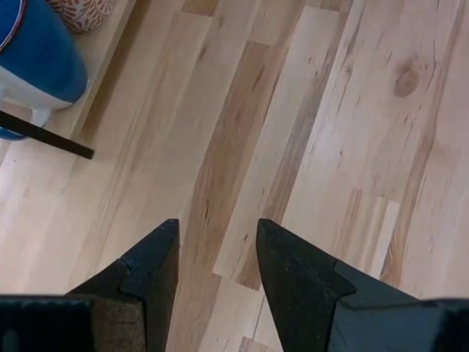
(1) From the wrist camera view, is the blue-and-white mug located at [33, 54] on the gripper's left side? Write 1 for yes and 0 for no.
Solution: 1
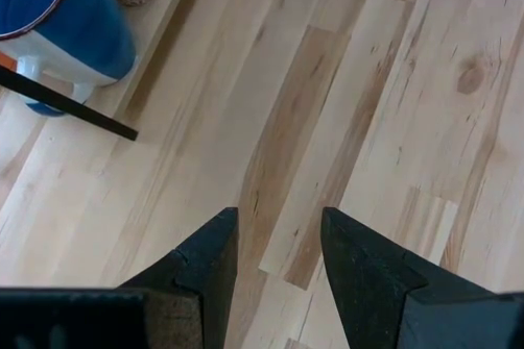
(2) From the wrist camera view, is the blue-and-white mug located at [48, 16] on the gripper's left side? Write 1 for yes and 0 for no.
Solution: 1
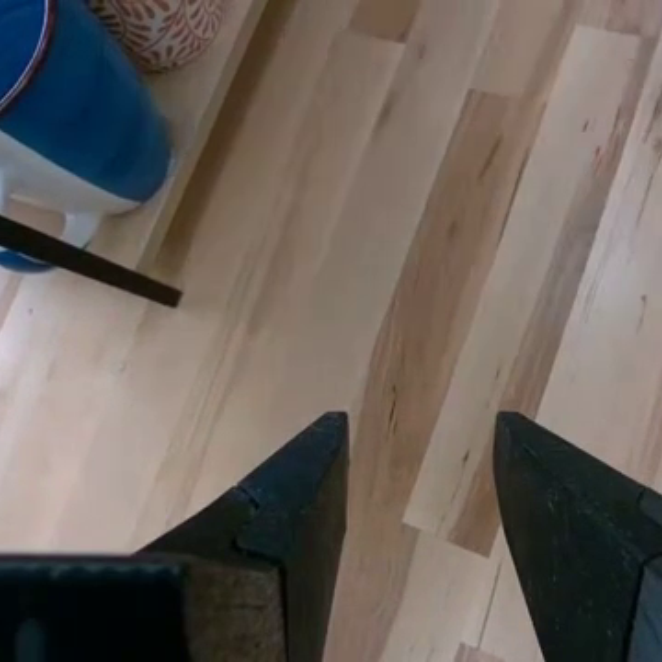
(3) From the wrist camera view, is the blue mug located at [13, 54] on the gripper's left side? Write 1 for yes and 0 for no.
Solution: 1
